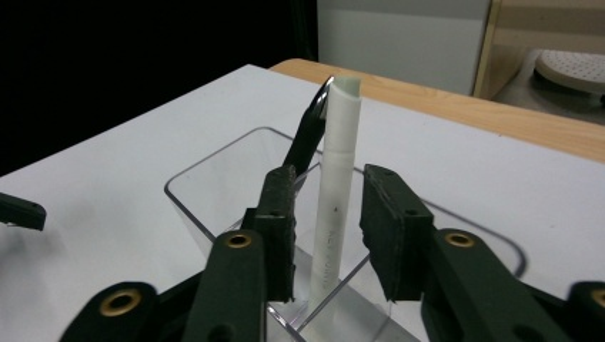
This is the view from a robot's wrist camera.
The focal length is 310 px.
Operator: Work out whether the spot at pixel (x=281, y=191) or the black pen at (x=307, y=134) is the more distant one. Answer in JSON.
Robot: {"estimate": "black pen at (x=307, y=134)"}
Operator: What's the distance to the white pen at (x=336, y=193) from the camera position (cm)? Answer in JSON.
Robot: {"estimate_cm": 10.1}
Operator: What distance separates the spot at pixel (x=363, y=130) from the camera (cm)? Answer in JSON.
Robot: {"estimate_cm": 33.1}
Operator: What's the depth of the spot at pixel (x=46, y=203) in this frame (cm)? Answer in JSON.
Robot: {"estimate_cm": 31.6}
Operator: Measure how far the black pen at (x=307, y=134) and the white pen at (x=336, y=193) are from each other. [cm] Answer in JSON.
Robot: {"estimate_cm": 3.7}
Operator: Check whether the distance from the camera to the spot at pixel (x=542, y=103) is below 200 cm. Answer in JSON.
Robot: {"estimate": true}
